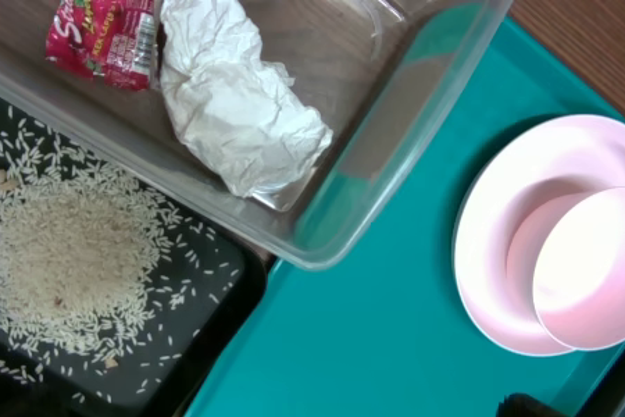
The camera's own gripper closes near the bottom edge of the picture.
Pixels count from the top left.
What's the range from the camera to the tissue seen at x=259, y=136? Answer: 258 millimetres
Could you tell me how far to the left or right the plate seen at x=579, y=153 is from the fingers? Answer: Right 224 millimetres
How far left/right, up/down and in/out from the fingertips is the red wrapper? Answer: Left 105 millimetres, up 70 millimetres, forward 215 millimetres
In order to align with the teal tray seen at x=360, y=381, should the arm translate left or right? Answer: Right
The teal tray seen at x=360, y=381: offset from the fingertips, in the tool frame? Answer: Right 61 millimetres, down 180 millimetres, forward 209 millimetres
